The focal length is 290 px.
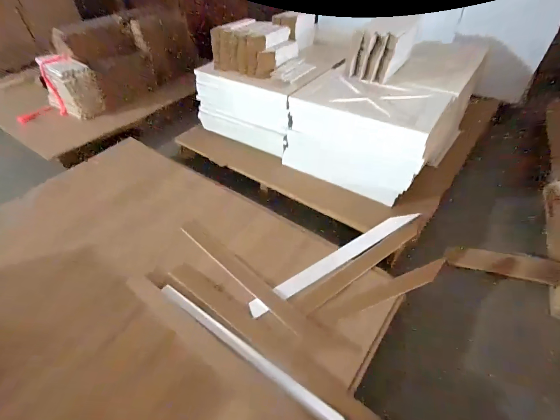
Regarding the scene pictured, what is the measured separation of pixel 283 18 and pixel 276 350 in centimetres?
118.0

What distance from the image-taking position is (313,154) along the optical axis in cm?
103.3

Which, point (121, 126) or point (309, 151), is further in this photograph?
point (121, 126)

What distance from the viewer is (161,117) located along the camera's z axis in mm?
1338

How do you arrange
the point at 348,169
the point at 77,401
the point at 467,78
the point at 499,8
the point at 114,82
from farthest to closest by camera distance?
the point at 499,8 > the point at 114,82 > the point at 467,78 > the point at 348,169 > the point at 77,401

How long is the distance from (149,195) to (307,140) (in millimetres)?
561

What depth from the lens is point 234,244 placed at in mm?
921

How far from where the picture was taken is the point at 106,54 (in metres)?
1.182

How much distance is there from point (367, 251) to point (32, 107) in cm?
171.3

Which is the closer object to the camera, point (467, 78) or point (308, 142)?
point (308, 142)

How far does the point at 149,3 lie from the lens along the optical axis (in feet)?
3.490

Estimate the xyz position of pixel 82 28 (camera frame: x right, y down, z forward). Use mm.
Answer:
(-718, -660, 1069)

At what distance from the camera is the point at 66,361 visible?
0.589 meters

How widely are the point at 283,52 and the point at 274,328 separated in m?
0.912

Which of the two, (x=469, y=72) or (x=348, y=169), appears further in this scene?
(x=469, y=72)

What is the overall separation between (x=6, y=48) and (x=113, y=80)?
1.186 ft

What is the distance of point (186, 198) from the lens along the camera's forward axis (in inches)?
39.28

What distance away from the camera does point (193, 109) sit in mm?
1339

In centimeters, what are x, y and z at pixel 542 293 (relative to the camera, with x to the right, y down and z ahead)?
(43.3, 13.8, 48.5)

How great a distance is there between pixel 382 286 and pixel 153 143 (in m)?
1.185

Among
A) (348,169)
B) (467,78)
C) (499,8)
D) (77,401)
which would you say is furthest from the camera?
(499,8)

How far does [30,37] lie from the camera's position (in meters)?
1.144

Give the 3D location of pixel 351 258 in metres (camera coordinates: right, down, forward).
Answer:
(0.189, 0.129, 0.773)
